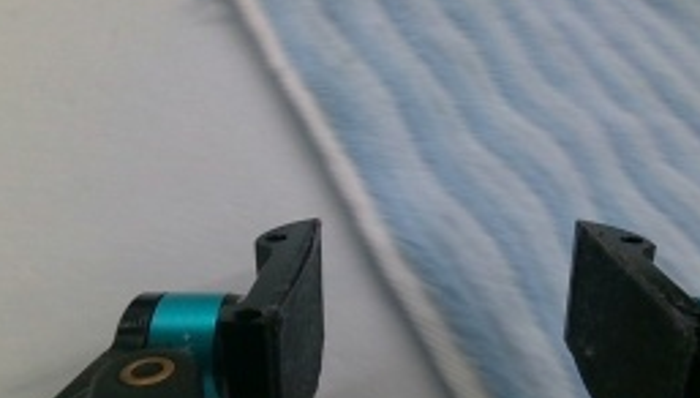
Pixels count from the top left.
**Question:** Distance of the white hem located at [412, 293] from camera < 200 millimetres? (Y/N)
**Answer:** Y

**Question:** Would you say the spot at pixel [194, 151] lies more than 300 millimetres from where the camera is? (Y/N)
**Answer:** N

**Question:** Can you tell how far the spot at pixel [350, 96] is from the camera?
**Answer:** 163 millimetres

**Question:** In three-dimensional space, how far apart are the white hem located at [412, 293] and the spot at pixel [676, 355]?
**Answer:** 66 millimetres

